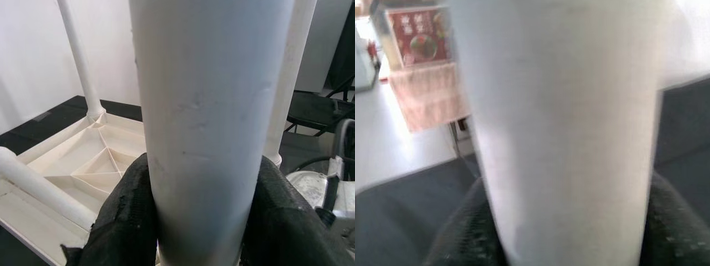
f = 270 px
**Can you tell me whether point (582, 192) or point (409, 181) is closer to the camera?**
Point (582, 192)

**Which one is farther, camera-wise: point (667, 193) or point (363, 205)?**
Point (363, 205)

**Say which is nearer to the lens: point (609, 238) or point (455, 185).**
Point (609, 238)

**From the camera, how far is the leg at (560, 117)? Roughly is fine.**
52mm

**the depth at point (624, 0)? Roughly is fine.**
47mm

